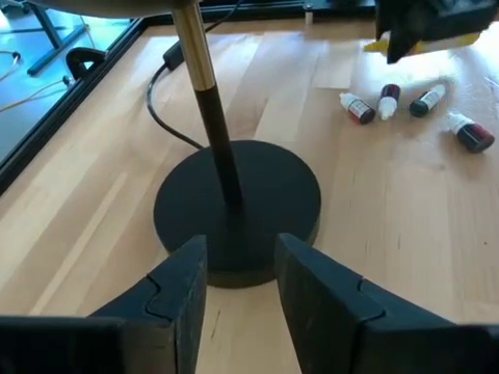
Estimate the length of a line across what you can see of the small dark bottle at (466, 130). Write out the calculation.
Physical size ≈ 4.9 cm
Opposite edges: (448, 115), (487, 148)
Size in pixels = √((487 − 448)² + (148 − 115)²) = 51 px
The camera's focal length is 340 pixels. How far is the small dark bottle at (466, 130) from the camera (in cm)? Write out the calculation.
Distance = focal length × physical size ÷ size in pixels = 340 × 4.9 ÷ 51 = 32.7 cm
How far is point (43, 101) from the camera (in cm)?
241.1
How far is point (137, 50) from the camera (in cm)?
61.0
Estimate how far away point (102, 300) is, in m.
0.30
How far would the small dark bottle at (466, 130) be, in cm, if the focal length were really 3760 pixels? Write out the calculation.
Distance = focal length × physical size ÷ size in pixels = 3760 × 4.9 ÷ 51 = 361.3 cm
